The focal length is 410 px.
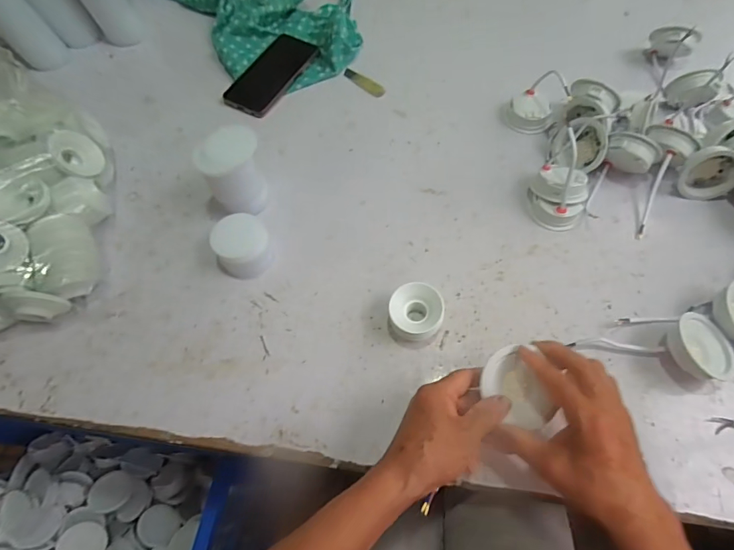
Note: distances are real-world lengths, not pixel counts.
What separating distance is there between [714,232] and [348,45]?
1.922ft

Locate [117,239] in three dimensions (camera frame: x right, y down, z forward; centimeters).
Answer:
(-30.8, -4.4, 55.6)

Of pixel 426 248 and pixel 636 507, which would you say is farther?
pixel 426 248

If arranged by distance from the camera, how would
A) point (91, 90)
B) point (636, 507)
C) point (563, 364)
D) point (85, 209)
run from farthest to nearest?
1. point (91, 90)
2. point (85, 209)
3. point (563, 364)
4. point (636, 507)

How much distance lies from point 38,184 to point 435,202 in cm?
45.4

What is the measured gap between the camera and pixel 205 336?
0.48 meters

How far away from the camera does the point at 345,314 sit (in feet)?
1.58

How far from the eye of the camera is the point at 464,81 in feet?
2.05

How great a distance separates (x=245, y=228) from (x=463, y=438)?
0.35m

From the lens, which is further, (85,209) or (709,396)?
(85,209)

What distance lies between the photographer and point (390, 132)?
604 mm

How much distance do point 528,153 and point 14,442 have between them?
124.9 cm

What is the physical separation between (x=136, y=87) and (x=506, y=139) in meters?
0.62

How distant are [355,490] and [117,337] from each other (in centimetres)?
34.3

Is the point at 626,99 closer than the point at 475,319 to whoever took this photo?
No

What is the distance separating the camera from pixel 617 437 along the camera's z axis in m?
0.29

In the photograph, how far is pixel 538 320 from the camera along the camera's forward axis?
450 mm

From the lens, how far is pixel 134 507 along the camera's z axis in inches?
33.06

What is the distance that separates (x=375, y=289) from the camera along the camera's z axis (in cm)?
49.1

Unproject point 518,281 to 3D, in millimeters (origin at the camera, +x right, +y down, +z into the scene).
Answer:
(182, 8, 472)

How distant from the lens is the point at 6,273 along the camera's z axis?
0.48 meters

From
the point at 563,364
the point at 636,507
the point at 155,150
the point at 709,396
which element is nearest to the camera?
the point at 636,507

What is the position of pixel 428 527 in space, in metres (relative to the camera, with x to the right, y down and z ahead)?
(0.072, 0.286, 0.463)
